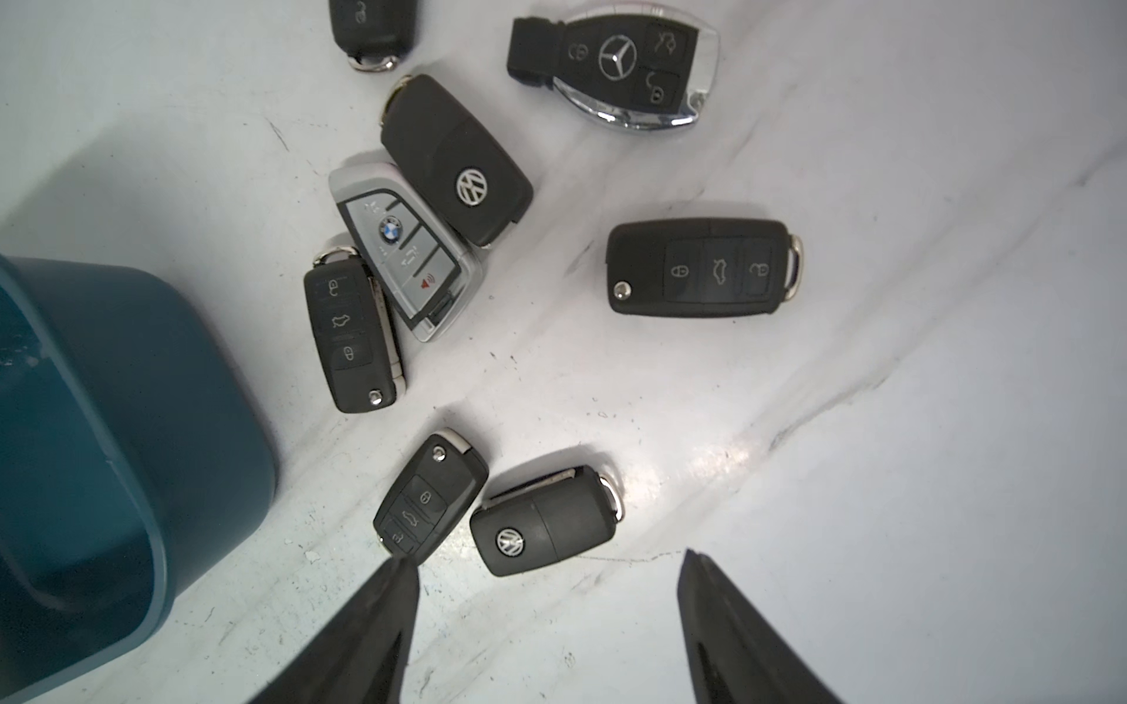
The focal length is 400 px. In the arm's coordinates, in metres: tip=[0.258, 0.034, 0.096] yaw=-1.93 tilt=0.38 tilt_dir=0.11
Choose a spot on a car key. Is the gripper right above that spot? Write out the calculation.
Car key: pixel (702, 267)
Where the gripper would land: (587, 447)
Gap right in the image ≈ 0.041 m
Gap up in the image ≈ 0.072 m
Image right, in the arm's axes = (cos(yaw), sin(yaw)) = (cos(-1.93), sin(-1.93)) = (-0.352, -0.936)
Image up, in the arm's axes = (-sin(yaw), cos(yaw)) = (0.936, -0.352)
Move = gap right × image right + gap up × image up = 0.041 × (-0.352, -0.936) + 0.072 × (0.936, -0.352) = (0.053, -0.064) m
Goal = tip + move = (0.258, 0.034) + (0.053, -0.064) = (0.311, -0.030) m
Length of the move = √(0.053² + (-0.064)²) = 0.083 m
Lined up (within 0.02 m)? 0.083 ≥ 0.02, so no
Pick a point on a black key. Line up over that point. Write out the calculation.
Black key: pixel (440, 482)
Where the gripper would land: (587, 447)
Gap right in the image ≈ -0.063 m
Gap up in the image ≈ -0.014 m
Image right, in the arm's axes = (cos(yaw), sin(yaw)) = (cos(-1.93), sin(-1.93)) = (-0.352, -0.936)
Image up, in the arm's axes = (-sin(yaw), cos(yaw)) = (0.936, -0.352)
Move = gap right × image right + gap up × image up = -0.063 × (-0.352, -0.936) + (-0.014) × (0.936, -0.352) = (0.009, 0.064) m
Goal = tip + move = (0.258, 0.034) + (0.009, 0.064) = (0.267, 0.098) m
Length of the move = √(0.009² + 0.064²) = 0.065 m
Lined up already (within 0.02 m)? 0.065 ≥ 0.02, so no
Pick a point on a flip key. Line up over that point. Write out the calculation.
Flip key: pixel (455, 165)
Where the gripper would land: (587, 447)
Gap right in the image ≈ -0.050 m
Gap up in the image ≈ 0.108 m
Image right, in the arm's axes = (cos(yaw), sin(yaw)) = (cos(-1.93), sin(-1.93)) = (-0.352, -0.936)
Image up, in the arm's axes = (-sin(yaw), cos(yaw)) = (0.936, -0.352)
Move = gap right × image right + gap up × image up = -0.050 × (-0.352, -0.936) + 0.108 × (0.936, -0.352) = (0.119, 0.009) m
Goal = tip + move = (0.258, 0.034) + (0.119, 0.009) = (0.377, 0.043) m
Length of the move = √(0.119² + 0.009²) = 0.119 m
Lined up already (within 0.02 m)? 0.119 ≥ 0.02, so no
